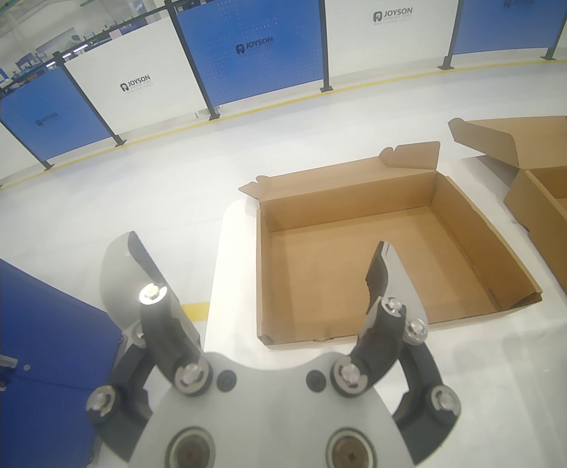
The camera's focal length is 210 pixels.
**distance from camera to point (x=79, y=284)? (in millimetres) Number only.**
1445

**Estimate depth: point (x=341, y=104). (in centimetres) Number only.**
228.8

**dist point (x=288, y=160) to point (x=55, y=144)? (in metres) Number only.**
3.677

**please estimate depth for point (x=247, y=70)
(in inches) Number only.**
95.7

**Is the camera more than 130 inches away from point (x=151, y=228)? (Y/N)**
N

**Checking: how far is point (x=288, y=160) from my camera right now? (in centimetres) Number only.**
183.4

